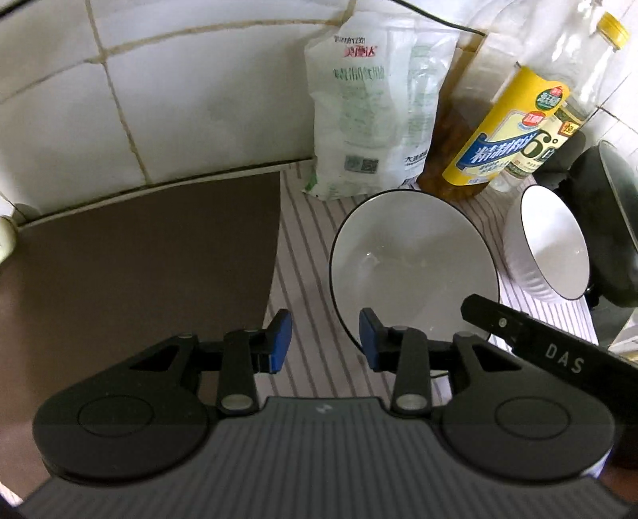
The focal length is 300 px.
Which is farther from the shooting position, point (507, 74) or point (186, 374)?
point (507, 74)

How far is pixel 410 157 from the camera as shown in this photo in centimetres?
18.8

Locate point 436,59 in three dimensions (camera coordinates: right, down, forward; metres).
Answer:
(0.061, -0.106, 0.123)

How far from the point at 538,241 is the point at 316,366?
24.6 centimetres

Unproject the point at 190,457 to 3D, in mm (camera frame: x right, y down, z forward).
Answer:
(-25, 37, 43)

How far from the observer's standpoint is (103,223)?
179mm

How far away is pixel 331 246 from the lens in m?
0.202

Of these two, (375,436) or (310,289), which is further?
(310,289)

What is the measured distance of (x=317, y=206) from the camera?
0.695ft

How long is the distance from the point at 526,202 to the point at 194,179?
0.274 metres

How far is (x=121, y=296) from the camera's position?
0.167 m

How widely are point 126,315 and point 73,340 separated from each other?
5.5 centimetres

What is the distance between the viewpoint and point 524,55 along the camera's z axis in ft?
0.385

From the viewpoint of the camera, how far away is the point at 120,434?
0.143 feet

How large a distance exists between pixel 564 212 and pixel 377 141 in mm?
207

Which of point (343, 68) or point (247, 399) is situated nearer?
point (247, 399)

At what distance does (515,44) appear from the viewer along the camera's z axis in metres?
0.110

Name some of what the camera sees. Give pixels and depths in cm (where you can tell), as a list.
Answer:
- dark pot (606, 223)
- striped cloth (307, 255): 19.7 cm
- brown board (140, 259): 17.6 cm
- white plastic bag (371, 107): 15.3 cm
